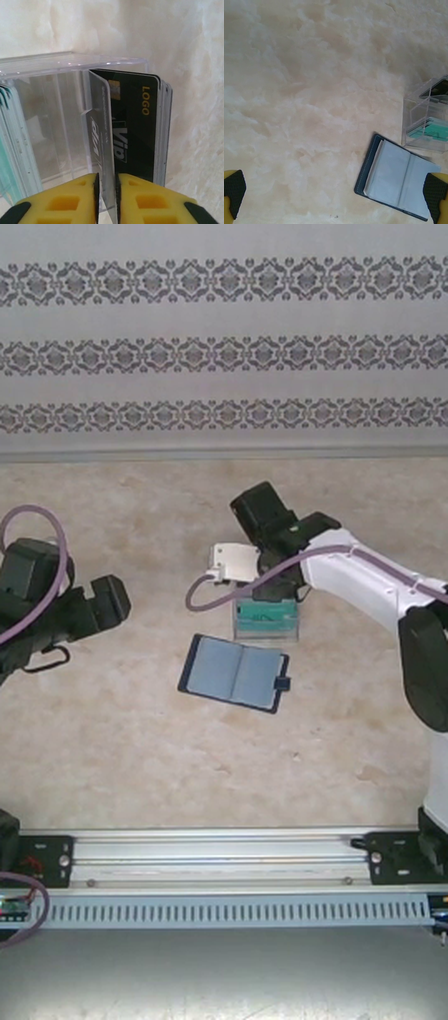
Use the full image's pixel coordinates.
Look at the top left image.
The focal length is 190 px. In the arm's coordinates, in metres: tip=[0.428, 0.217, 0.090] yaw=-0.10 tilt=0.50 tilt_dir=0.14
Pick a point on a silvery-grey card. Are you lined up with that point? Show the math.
Silvery-grey card: at (103, 134)
Spot straight below the gripper: (63, 127)
Gap right in the image ~ 0.009 m
Gap up in the image ~ 0.015 m, ignoring height (the point only appears below the landing spot because of the viewpoint)
Image right, in the arm's axes = (cos(yaw), sin(yaw)) = (cos(-0.10), sin(-0.10)) = (0.995, -0.100)
Image up, in the arm's axes = (-sin(yaw), cos(yaw)) = (0.100, 0.995)
Move = gap right * image right + gap up * image up = 0.009 * (0.995, -0.100) + 0.015 * (0.100, 0.995) = (0.010, 0.014) m
New position = tip + move = (0.428, 0.217) + (0.010, 0.014) = (0.438, 0.231) m
Distance to move = sqrt(0.010**2 + 0.014**2) = 0.017 m
Lined up (within 0.02 m)? 0.017 < 0.02, so yes
